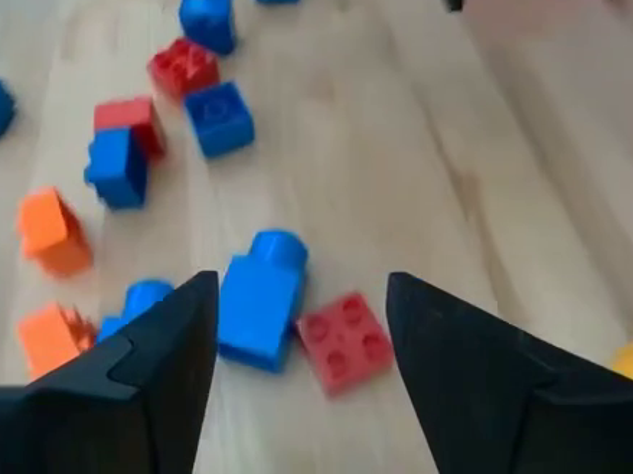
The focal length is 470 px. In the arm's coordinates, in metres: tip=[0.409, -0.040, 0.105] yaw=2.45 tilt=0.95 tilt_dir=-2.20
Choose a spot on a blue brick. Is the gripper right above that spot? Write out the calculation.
Blue brick: at (263, 298)
Where the gripper would land: (306, 406)
Error right in the image: about -0.016 m
Error up in the image: about 0.035 m
Image right, in the arm's axes = (cos(yaw), sin(yaw)) = (cos(2.45), sin(2.45)) = (-0.770, 0.638)
Image up, in the arm's axes = (-sin(yaw), cos(yaw)) = (-0.638, -0.770)
Move = error right * image right + error up * image up = -0.016 * (-0.770, 0.638) + 0.035 * (-0.638, -0.770) = (-0.010, -0.037) m
New position = tip + move = (0.409, -0.040) + (-0.010, -0.037) = (0.399, -0.077) m
Distance to move = sqrt((-0.010)^2 + (-0.037)^2) = 0.038 m
Lined up (within 0.02 m)? 0.038 >= 0.02, so no
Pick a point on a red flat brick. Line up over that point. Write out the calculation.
Red flat brick: at (343, 340)
Where the gripper would land: (306, 406)
Error right in the image: about 0.017 m
Error up in the image: about 0.020 m
Image right, in the arm's axes = (cos(yaw), sin(yaw)) = (cos(2.45), sin(2.45)) = (-0.770, 0.638)
Image up, in the arm's axes = (-sin(yaw), cos(yaw)) = (-0.638, -0.770)
Move = error right * image right + error up * image up = 0.017 * (-0.770, 0.638) + 0.020 * (-0.638, -0.770) = (-0.026, -0.005) m
New position = tip + move = (0.409, -0.040) + (-0.026, -0.005) = (0.383, -0.045) m
Distance to move = sqrt((-0.026)^2 + (-0.005)^2) = 0.026 m
Lined up to begin with (within 0.02 m)? 0.026 >= 0.02, so no
